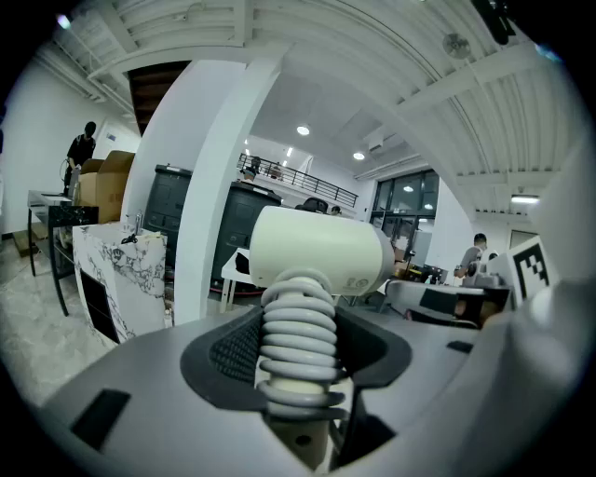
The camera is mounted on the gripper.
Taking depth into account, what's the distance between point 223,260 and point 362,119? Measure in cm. 569.7cm
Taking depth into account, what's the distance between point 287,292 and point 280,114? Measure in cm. 624.5cm
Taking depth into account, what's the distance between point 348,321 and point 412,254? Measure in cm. 488.7cm
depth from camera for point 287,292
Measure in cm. 8.7cm
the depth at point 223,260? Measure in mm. 1155mm
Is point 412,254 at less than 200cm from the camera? nope
